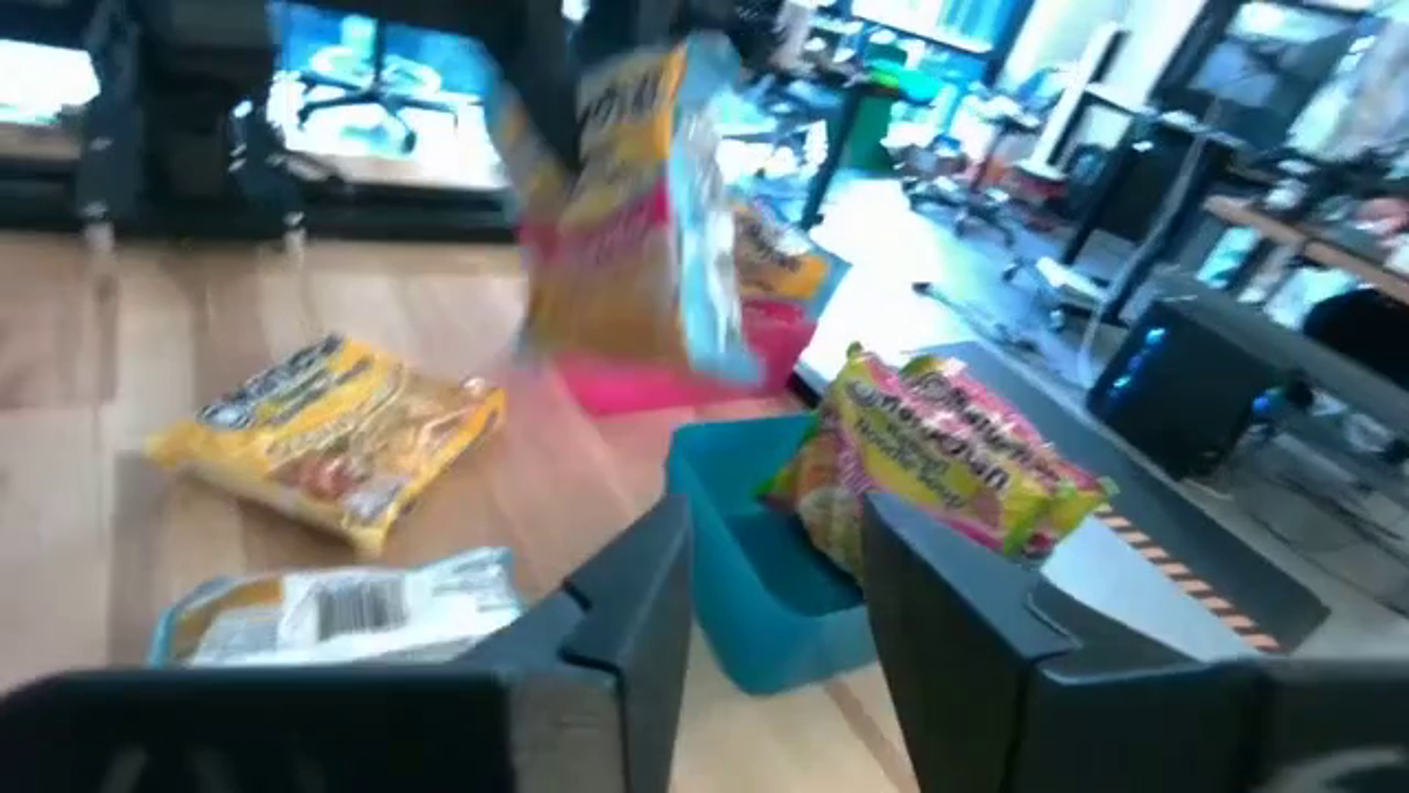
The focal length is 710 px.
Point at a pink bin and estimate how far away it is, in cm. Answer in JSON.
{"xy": [776, 322], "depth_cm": 49.1}
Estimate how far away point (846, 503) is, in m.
0.383
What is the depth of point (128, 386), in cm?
36.4
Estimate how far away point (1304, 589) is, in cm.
221.3
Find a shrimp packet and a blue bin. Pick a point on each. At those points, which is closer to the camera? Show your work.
Shrimp packet: pixel (624, 223), depth ≈ 22.5 cm
Blue bin: pixel (789, 635), depth ≈ 29.2 cm
Compare the depths: 22.5 < 29.2
Closer to the camera: shrimp packet
